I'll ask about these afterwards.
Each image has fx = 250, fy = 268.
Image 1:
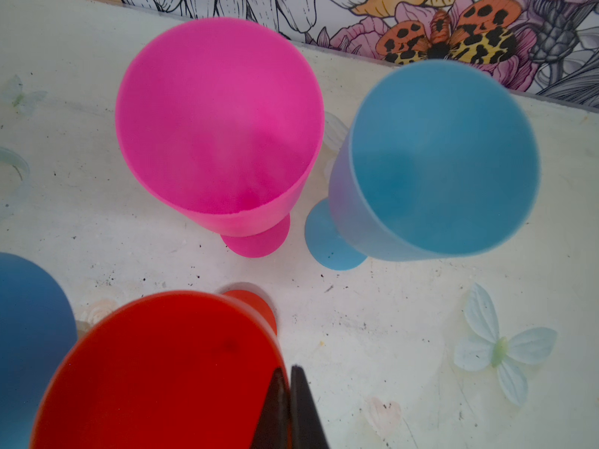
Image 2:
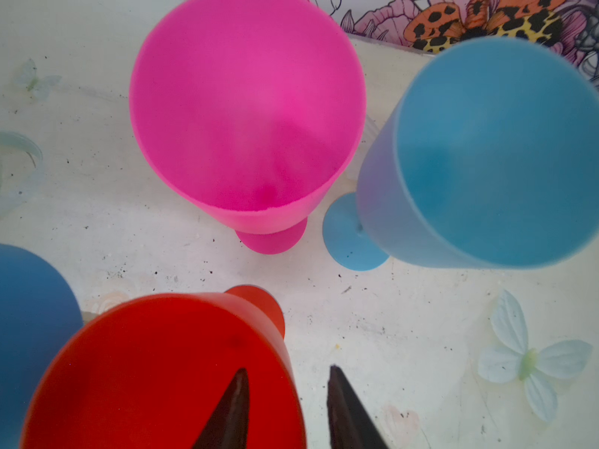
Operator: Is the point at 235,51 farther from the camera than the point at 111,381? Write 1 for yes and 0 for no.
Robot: 1
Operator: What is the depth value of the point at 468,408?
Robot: about 237 mm
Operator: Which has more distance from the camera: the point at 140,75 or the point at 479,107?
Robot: the point at 479,107
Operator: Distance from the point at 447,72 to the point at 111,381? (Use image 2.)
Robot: about 172 mm
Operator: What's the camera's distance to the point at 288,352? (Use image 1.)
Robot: about 240 mm
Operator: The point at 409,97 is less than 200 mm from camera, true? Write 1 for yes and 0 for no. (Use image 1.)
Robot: 1
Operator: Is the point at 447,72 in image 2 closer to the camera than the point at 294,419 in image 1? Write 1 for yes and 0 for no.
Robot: 0
